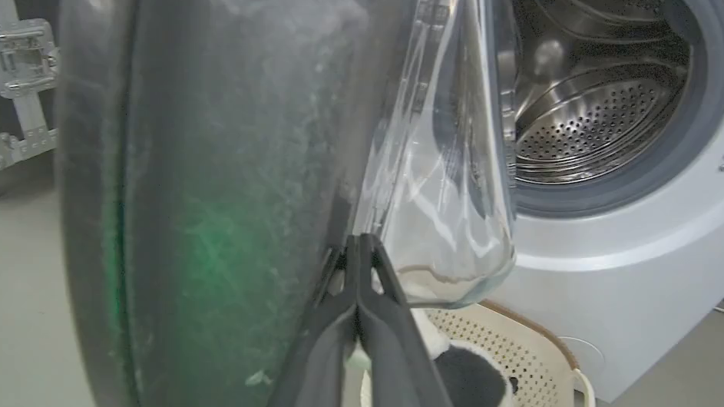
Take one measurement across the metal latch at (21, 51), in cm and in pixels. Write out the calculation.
Physical size ≈ 12.5 cm
Edges: (14, 22), (32, 92)
Apparent size = √((32 − 14)² + (92 − 22)²) = 72 px
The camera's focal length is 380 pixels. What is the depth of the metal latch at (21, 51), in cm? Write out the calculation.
Distance = focal length × physical size ÷ apparent size = 380 × 12.5 ÷ 72 = 66.0 cm
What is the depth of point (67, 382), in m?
0.542
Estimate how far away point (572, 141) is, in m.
0.495
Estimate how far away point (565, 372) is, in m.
0.546
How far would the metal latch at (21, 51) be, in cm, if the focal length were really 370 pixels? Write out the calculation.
Distance = focal length × physical size ÷ apparent size = 370 × 12.5 ÷ 72 = 64.2 cm
